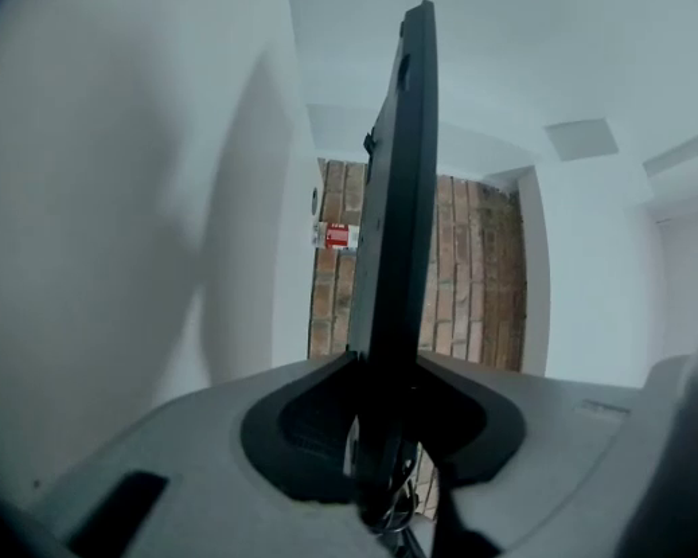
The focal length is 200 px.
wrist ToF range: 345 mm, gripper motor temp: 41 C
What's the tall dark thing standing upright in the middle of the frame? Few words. a monitor seen edge-on
Where along the depth axis is the surface at <326, 279>, counting from the camera? Reply in plain English. Looks like 557mm.
How far is the point at pixel <394, 211> located from the surface at <295, 229>? Reply in plain English. Estimated: 315mm.
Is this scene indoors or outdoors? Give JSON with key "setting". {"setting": "indoors"}
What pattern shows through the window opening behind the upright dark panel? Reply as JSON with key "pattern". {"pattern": "brickwork"}
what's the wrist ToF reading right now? 345 mm
Checking: how far is the point at pixel <394, 211> from my camera right now? Reply in plain English. Looks like 76mm.
